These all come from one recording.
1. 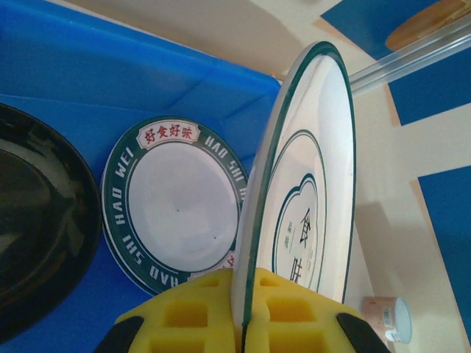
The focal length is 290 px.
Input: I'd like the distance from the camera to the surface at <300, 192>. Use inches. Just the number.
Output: 5.6
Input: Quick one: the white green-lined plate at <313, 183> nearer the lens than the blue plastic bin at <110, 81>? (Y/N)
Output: Y
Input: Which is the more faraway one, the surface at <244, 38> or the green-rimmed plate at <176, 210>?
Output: surface at <244, 38>
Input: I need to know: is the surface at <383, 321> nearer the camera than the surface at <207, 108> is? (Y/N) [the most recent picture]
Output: N
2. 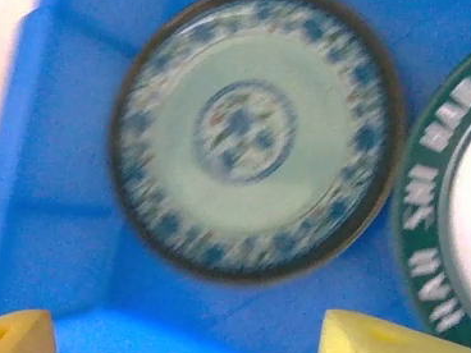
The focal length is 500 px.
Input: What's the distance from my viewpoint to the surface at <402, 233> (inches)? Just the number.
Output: 8.5
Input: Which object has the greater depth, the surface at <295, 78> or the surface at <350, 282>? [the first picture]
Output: surface at <350, 282>
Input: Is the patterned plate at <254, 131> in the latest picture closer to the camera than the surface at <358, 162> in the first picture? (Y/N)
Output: Y
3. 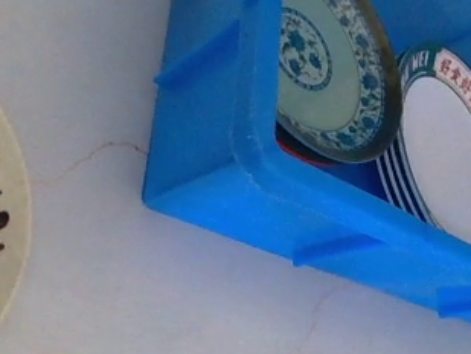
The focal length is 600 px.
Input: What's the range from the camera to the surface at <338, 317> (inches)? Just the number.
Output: 14.2
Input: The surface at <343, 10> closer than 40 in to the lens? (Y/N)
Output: Y
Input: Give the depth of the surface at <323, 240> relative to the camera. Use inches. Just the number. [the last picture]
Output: 11.9
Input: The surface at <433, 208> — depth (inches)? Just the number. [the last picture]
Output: 16.4
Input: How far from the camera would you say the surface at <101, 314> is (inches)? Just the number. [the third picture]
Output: 10.2
